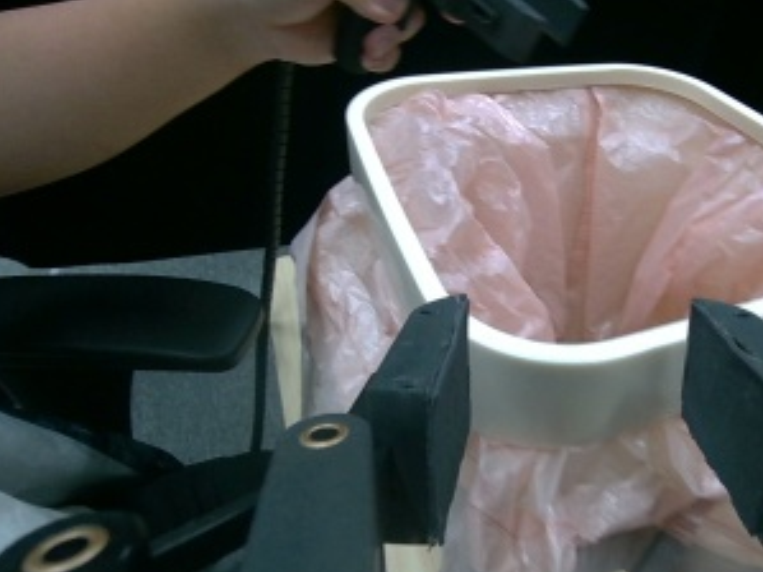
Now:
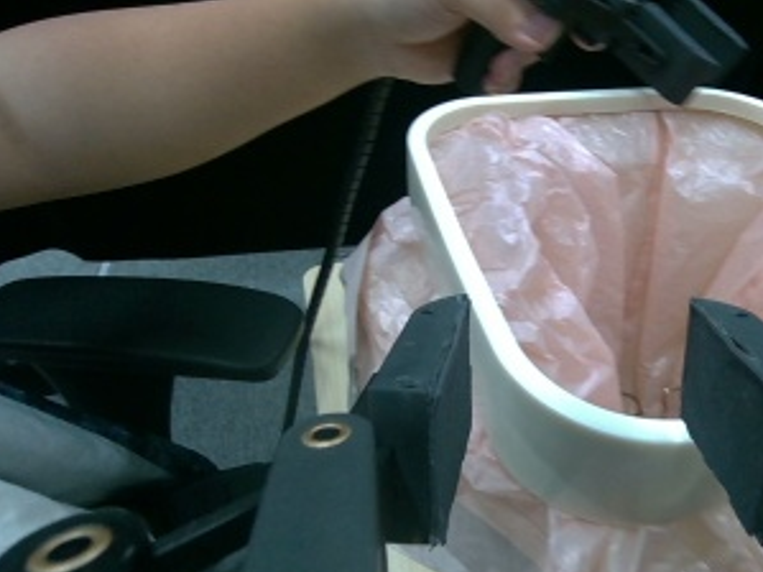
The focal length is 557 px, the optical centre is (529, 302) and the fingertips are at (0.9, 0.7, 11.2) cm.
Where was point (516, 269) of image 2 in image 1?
[446, 226]
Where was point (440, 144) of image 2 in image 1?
[379, 121]
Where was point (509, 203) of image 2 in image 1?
[438, 167]
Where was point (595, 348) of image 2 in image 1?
[528, 302]
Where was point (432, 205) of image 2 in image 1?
[371, 177]
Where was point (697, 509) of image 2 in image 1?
[617, 432]
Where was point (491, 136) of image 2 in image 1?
[426, 111]
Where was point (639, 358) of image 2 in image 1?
[584, 323]
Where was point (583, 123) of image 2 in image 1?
[518, 100]
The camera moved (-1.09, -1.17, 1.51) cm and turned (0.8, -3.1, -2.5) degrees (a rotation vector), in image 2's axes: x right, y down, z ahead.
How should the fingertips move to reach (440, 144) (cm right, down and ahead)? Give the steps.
Same point in image 1: (379, 121)
Lens distortion: small
With the camera's turn undone = (379, 121) rotated by (-0.8, 3.1, 2.5) degrees = (419, 126)
Shift in x = 419 - 440 = -21 px
Pixels from centre = 419 - 529 = -110 px
Depth = (focal length × move right - pixels from centre × move ahead) / shift = (557 × (-1.09) - (-110) × 1.51) / (-21) = (-607.13 - (-166.1)) / (-21) = -441.03 / (-21) = 21.0 cm
Right of the camera = (x - centre x) × depth / focal length = (440 - 529) × 21.0 / 557 = -3.4 cm
Down from the camera = (y - centre y) × depth / focal length = (144 - 302) × 21.0 / 557 = -6.0 cm
From the fingertips = (right, down, depth) - fingertips = (-3.4, -6.0, 21.0) - (0.9, 0.7, 11.2) = (-4.3, -6.7, 9.8) cm
Would the fingertips close on that exact spot? no
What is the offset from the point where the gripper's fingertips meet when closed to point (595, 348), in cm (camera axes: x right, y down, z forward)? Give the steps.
Same point in image 1: (528, 302)
Lens distortion: small
With the camera's turn undone = (528, 302) rotated by (-0.8, 3.1, 2.5) degrees = (558, 310)
Shift in y = 310 - 348 = -38 px
Pixels from centre = 310 - 302 = 8 px
Depth = (focal length × move down - pixels from centre × move ahead) / shift = (557 × (-1.17) - 8 × 1.51) / (-38) = (-651.69 - 12.08) / (-38) = -663.77 / (-38) = 17.5 cm
Right of the camera = (x - centre x) × depth / focal length = (595 - 529) × 17.5 / 557 = 2.1 cm
Down from the camera = (y - centre y) × depth / focal length = (348 - 302) × 17.5 / 557 = 1.4 cm
From the fingertips = (right, down, depth) - fingertips = (2.1, 1.4, 17.5) - (0.9, 0.7, 11.2) = (1.2, 0.7, 6.3) cm
Would the fingertips close on that exact spot? no
